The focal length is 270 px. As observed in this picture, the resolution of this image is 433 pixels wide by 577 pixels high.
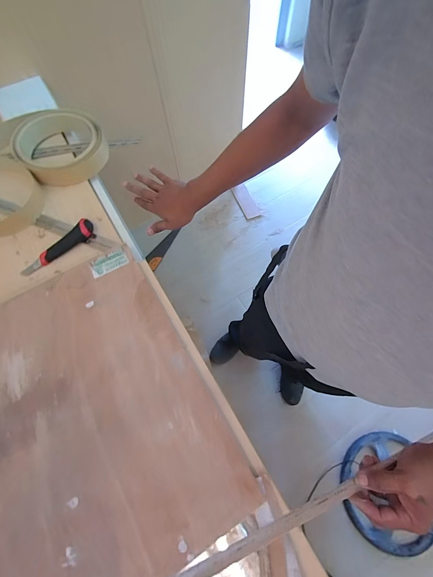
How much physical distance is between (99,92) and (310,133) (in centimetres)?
92.5

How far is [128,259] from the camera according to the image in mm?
594

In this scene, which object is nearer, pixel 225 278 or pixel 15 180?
pixel 15 180

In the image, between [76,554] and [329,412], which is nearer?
[76,554]

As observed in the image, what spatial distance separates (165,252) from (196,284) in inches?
10.31

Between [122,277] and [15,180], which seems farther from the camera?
[15,180]

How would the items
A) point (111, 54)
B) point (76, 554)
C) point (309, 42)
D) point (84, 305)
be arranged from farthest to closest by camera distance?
1. point (111, 54)
2. point (84, 305)
3. point (76, 554)
4. point (309, 42)

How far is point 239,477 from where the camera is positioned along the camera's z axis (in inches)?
17.95

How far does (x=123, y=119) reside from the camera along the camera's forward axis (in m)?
1.09

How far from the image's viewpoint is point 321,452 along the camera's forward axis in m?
1.20

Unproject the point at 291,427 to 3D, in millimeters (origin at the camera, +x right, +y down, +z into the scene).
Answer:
(343, 626, 1241)

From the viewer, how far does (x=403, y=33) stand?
0.441 ft

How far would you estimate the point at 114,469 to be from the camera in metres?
0.47

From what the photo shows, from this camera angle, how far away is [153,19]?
745 millimetres

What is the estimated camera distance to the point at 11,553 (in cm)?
44.1

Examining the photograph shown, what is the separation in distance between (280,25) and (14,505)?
277.7 centimetres

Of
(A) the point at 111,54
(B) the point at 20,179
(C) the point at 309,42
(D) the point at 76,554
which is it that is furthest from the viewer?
(A) the point at 111,54

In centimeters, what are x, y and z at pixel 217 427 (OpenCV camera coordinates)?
(0.3, 23.8, 48.2)

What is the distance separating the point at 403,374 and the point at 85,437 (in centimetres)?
48.9

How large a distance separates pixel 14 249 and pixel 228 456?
2.073 ft

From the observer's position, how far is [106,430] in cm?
48.5

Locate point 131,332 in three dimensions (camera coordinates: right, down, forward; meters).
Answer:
(-0.163, 0.083, 0.541)

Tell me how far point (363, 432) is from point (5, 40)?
1822 millimetres
